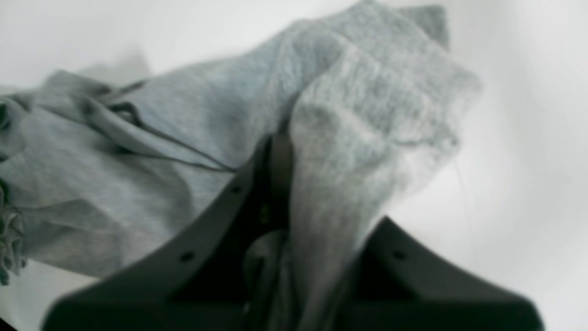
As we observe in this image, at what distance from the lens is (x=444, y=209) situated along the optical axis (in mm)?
166

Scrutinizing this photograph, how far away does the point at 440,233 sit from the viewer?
167 millimetres

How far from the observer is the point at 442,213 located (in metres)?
0.17

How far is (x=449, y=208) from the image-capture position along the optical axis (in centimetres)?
16.5

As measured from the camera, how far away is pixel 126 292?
0.158ft

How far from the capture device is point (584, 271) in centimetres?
14.8

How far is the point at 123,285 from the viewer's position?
5.0 cm

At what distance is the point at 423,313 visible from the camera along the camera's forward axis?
0.133 ft

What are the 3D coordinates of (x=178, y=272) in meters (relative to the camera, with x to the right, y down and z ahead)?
(-0.025, 0.023, 0.053)

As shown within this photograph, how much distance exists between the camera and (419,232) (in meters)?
0.17
